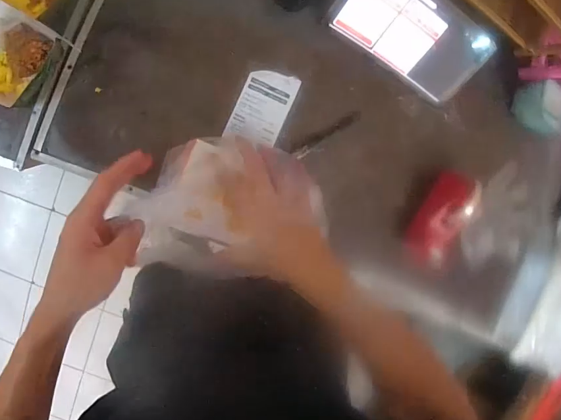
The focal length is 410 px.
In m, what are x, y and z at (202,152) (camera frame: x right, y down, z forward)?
(-0.094, -0.073, 0.494)

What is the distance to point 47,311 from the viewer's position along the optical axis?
0.30 m

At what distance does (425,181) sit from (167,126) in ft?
1.53

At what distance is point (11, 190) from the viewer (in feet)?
4.10

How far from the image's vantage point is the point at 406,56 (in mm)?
622

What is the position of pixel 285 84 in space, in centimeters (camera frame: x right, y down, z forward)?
(1.2, -19.6, 61.4)

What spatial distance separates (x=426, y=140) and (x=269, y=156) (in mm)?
348

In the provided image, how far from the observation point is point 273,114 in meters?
0.62

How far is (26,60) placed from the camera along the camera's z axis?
18.74 inches

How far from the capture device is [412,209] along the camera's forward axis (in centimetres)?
74.1

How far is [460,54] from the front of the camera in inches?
23.73

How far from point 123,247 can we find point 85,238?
0.04 m

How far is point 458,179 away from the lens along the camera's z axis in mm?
731

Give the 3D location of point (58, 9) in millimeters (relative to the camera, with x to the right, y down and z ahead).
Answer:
(-317, -323, 500)

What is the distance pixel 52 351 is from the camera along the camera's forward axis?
11.83 inches
